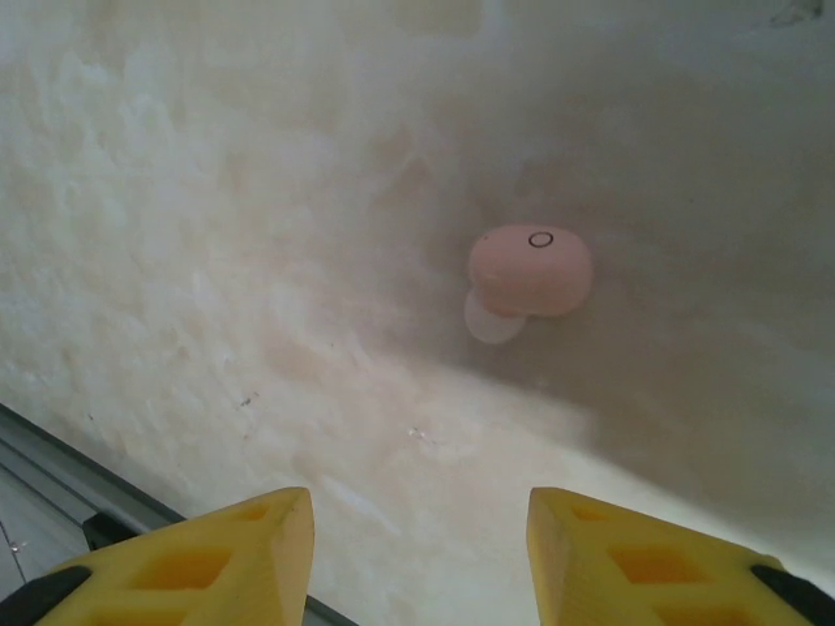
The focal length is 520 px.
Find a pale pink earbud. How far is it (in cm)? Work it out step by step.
Pixel: (529, 270)
Edge pixels: (474, 284), (591, 284)
Span in pixels = 591 - 474 = 117 px
Real span ≈ 2.1 cm
Depth = focal length × real span / span in pixels = 520 × 2.1 / 117 = 9.3 cm
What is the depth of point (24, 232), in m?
0.223
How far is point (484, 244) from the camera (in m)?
0.095
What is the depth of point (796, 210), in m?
0.074
